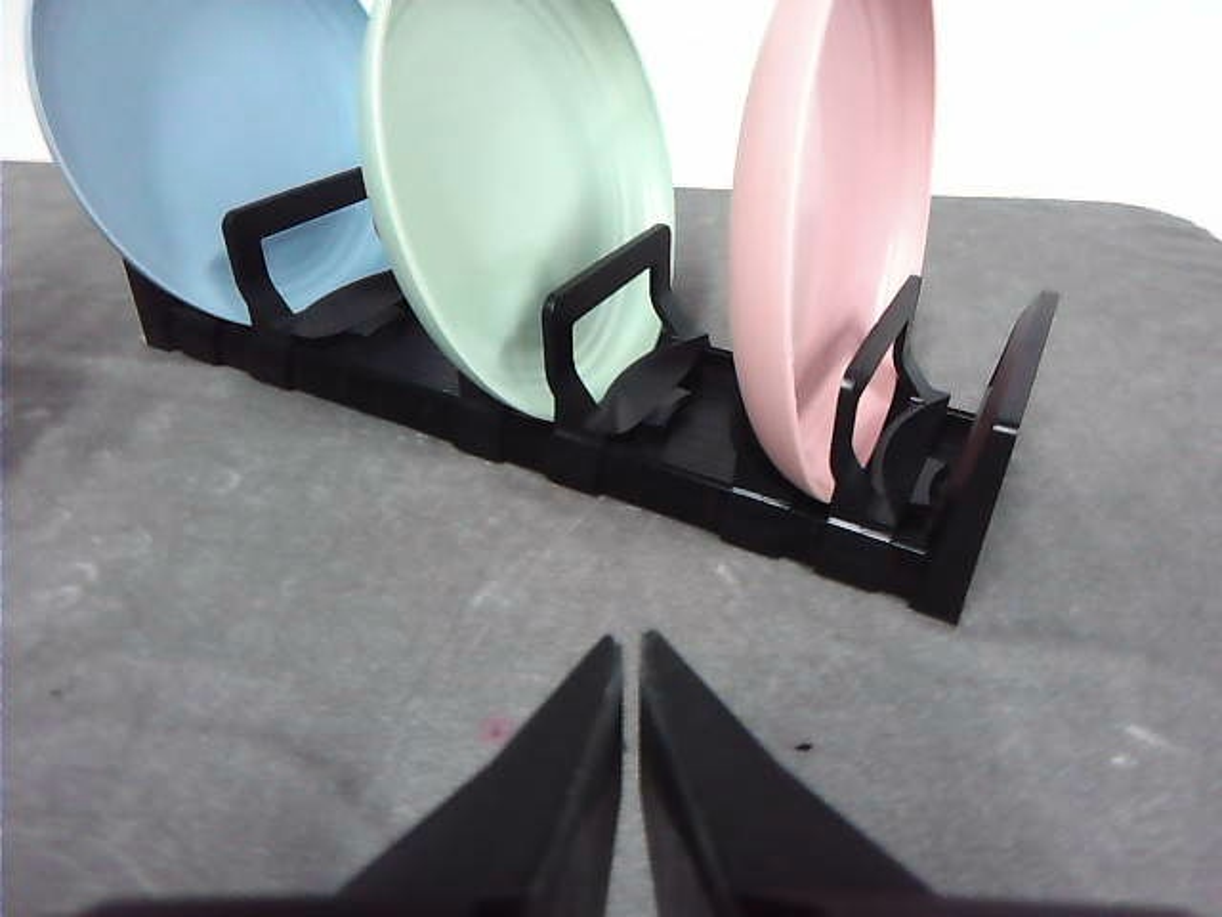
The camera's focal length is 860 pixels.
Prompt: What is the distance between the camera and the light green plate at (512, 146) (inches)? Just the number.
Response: 14.4

